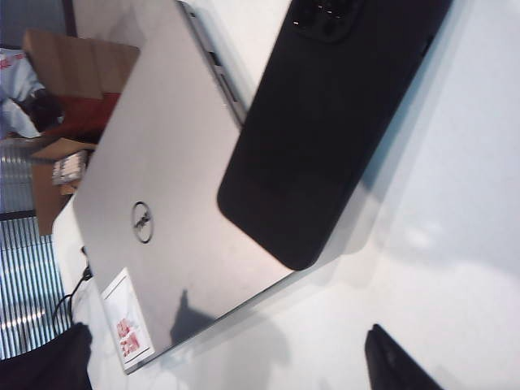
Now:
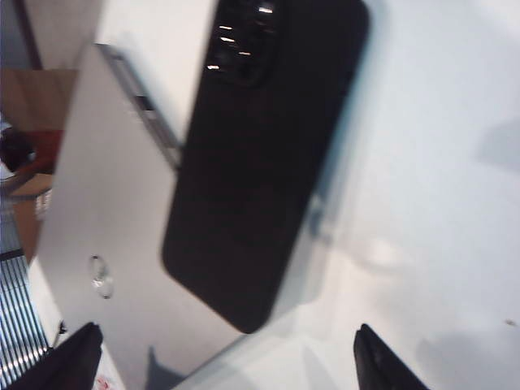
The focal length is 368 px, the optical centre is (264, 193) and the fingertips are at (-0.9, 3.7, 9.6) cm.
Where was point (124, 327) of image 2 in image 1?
[158, 271]
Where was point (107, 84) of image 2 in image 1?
[182, 38]
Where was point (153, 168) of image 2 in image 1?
[217, 122]
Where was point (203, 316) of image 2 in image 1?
[247, 259]
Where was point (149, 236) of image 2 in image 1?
[202, 183]
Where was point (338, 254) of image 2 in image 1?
[385, 214]
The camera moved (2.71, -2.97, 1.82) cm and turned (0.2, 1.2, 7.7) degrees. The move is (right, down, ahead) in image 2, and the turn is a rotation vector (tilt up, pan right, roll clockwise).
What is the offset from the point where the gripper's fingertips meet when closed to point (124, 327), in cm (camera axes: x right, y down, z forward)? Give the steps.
Same point in image 1: (158, 271)
Lens distortion: small
Without the rotation = (158, 271) rotated by (-0.2, -1.2, -7.7) degrees = (161, 287)
Disparity in y = 287 - 327 = -40 px
Pixels from centre = 287 - 193 = 94 px
Depth = (focal length × move down - pixels from centre × move ahead) / disparity = (368 × (-2.97) - 94 × 1.82) / (-40) = (-1092.96 - 171.08) / (-40) = -1264.04 / (-40) = 31.6 cm
Right of the camera = (x - centre x) × depth / focal length = (124 - 264) × 31.6 / 368 = -12.0 cm
Down from the camera = (y - centre y) × depth / focal length = (327 - 193) × 31.6 / 368 = 11.5 cm
From the fingertips = (right, down, depth) - fingertips = (-12.0, 11.5, 31.6) - (-0.9, 3.7, 9.6) = (-11.1, 7.8, 22.0) cm
Between the fingers? no
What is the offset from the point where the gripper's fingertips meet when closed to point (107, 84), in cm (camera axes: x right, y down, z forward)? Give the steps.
Same point in image 1: (182, 38)
Lens distortion: small
Without the rotation = (182, 38) rotated by (-0.2, -1.2, -7.7) degrees = (154, 52)
Disparity in x = 154 - 107 = 47 px
Pixels from centre = 154 - 264 = -110 px
Depth = (focal length × move right - pixels from centre × move ahead) / disparity = (368 × 2.71 - (-110) × 1.82) / 47 = (997.28 - (-200.2)) / 47 = 1197.48 / 47 = 25.5 cm
Right of the camera = (x - centre x) × depth / focal length = (107 - 264) × 25.5 / 368 = -10.9 cm
Down from the camera = (y - centre y) × depth / focal length = (84 - 193) × 25.5 / 368 = -7.6 cm
From the fingertips = (right, down, depth) - fingertips = (-10.9, -7.6, 25.5) - (-0.9, 3.7, 9.6) = (-10.0, -11.3, 15.9) cm
Between the fingers? no
